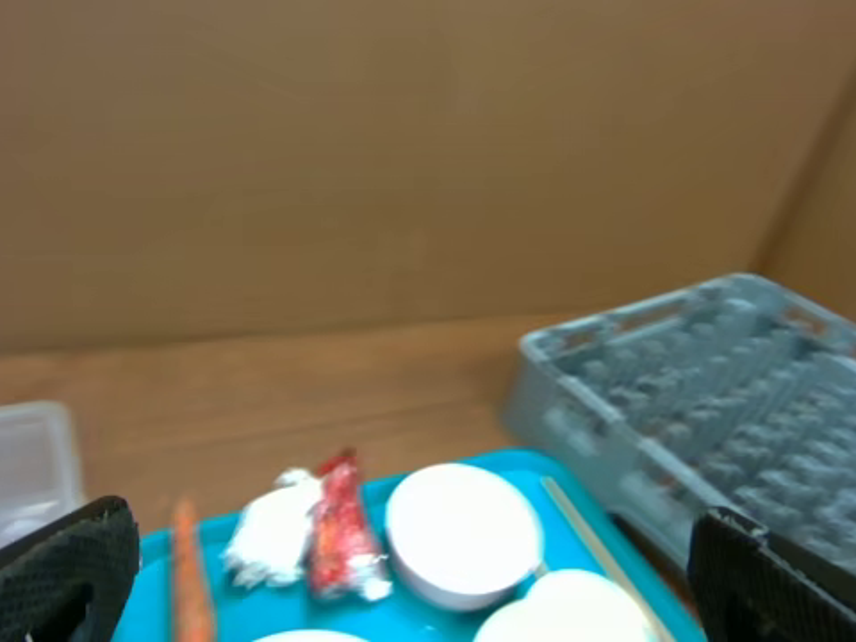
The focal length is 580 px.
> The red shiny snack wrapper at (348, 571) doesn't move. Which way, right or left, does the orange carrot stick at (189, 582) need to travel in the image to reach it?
right
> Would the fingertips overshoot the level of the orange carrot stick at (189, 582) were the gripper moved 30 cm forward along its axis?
Yes
